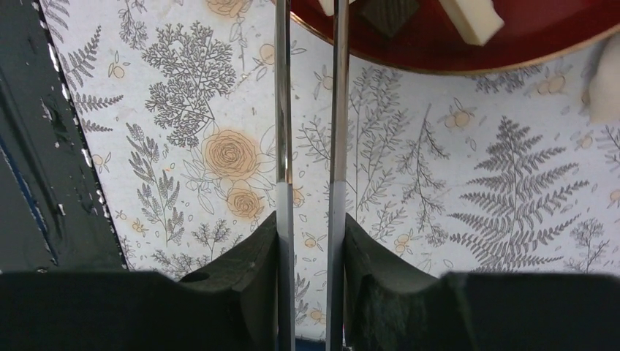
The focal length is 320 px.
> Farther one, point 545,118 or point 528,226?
point 528,226
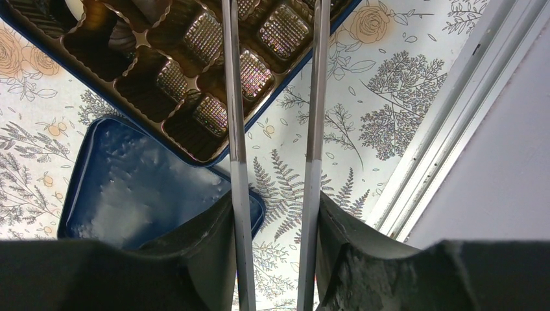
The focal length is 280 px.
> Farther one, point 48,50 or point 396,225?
point 396,225
